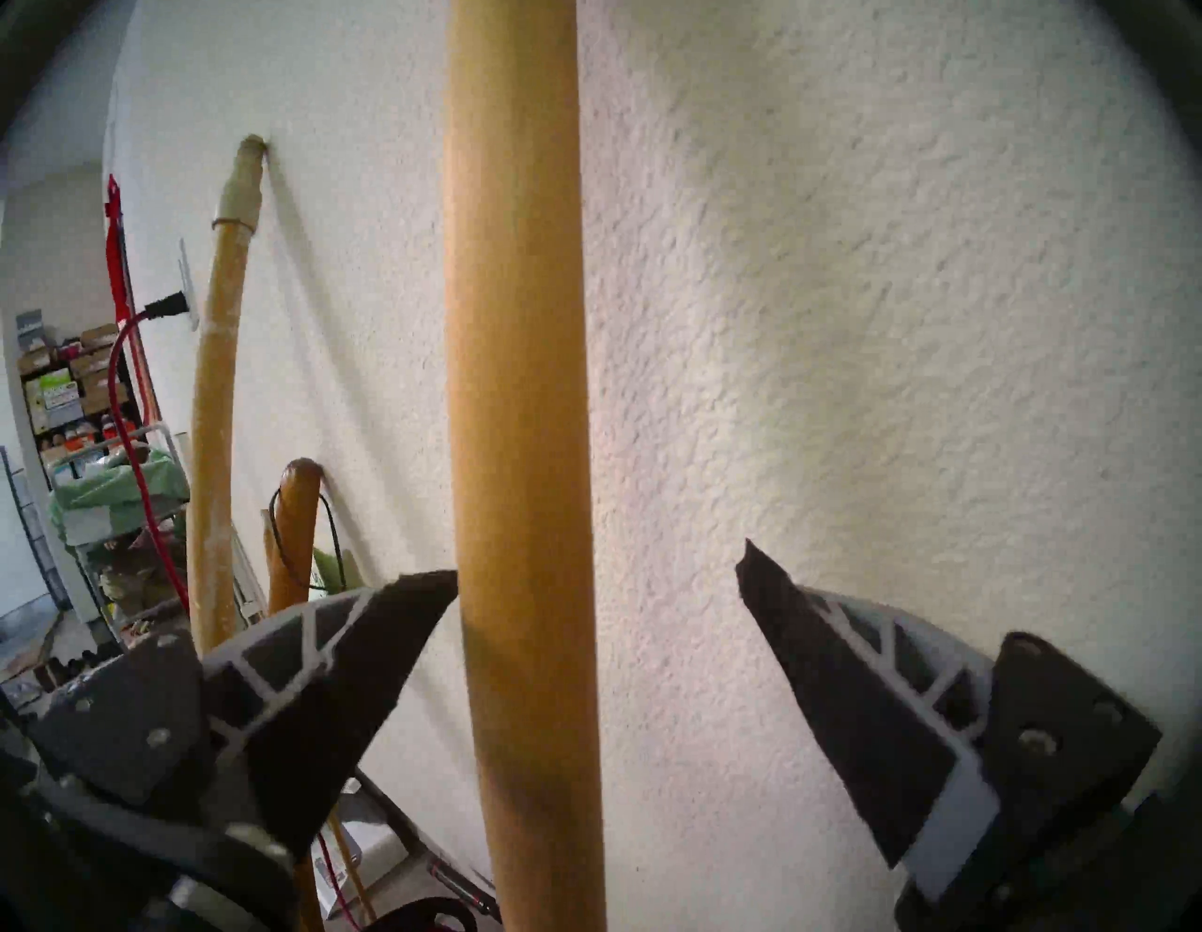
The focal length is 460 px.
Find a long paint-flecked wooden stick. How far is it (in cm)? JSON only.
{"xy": [511, 157], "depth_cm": 7.8}
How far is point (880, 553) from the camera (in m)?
0.12
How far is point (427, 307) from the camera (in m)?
0.21
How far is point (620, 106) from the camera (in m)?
0.12
